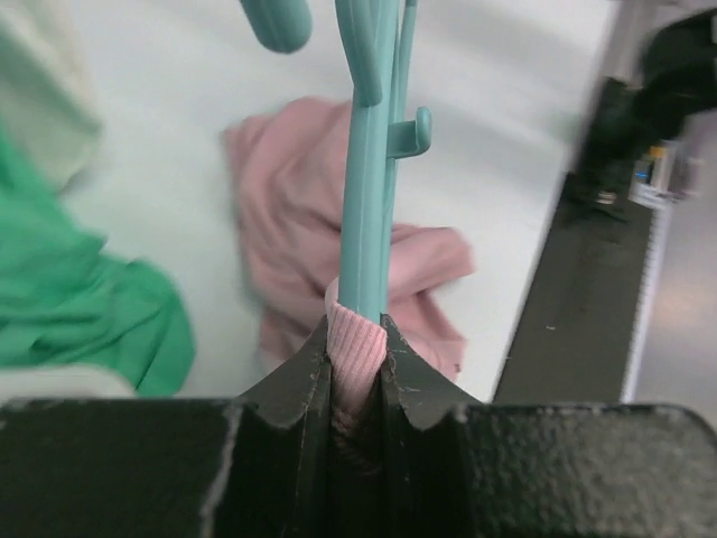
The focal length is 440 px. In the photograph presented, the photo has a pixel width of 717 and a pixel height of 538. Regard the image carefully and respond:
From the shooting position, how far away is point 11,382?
9.45 inches

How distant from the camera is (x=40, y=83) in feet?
1.026

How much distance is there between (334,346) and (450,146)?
0.419 m

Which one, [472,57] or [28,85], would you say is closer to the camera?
[28,85]

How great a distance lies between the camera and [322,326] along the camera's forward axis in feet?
0.415

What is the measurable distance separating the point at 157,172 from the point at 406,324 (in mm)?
274

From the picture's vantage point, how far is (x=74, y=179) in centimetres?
39.5

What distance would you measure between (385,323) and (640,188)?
0.503 metres

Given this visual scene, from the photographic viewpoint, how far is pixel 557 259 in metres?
0.456

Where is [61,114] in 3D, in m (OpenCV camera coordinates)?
(-0.238, -0.124, 0.342)

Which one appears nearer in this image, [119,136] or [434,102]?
[119,136]

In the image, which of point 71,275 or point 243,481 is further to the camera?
point 71,275

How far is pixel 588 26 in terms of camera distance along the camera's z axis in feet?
1.928

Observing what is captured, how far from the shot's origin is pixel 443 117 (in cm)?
49.2

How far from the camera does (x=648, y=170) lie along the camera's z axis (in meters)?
0.516

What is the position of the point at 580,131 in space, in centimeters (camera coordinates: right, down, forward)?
(26.2, -16.9, 52.2)

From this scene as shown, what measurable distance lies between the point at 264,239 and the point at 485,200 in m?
0.237
